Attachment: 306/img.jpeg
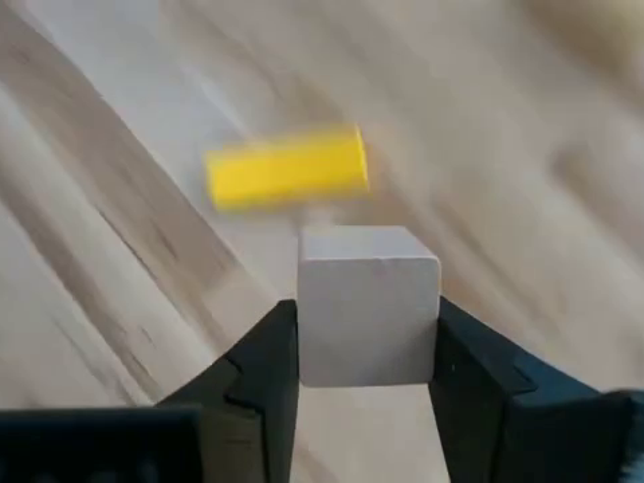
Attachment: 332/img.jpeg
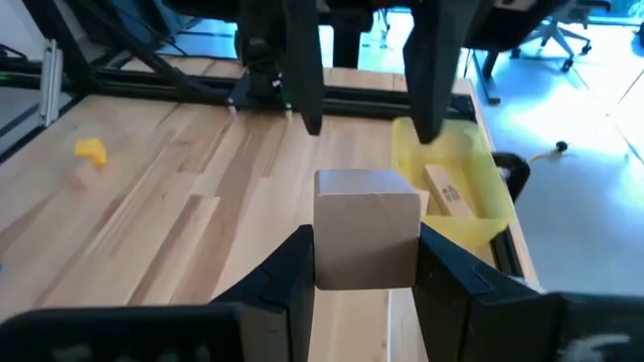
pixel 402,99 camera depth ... 24 inches
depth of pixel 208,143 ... 21 inches
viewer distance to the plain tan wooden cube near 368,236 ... 4 inches
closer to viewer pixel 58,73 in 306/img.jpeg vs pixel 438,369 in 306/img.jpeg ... Pixel 438,369 in 306/img.jpeg
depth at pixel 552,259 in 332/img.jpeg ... 55 inches
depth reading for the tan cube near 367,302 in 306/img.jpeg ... 3 inches
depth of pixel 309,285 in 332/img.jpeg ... 4 inches
